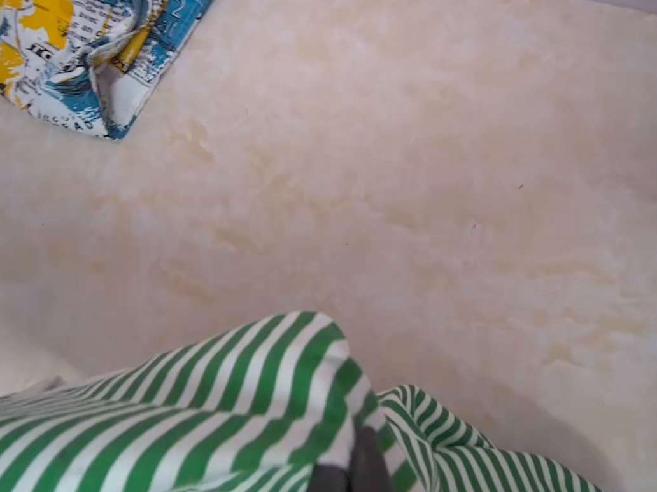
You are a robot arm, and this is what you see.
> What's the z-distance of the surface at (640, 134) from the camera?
About 304 mm.
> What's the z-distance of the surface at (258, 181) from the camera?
About 371 mm.
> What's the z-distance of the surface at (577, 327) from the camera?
About 294 mm.
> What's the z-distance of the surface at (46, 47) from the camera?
About 422 mm.
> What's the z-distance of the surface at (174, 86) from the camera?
About 414 mm.
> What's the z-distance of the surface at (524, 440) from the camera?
About 290 mm.
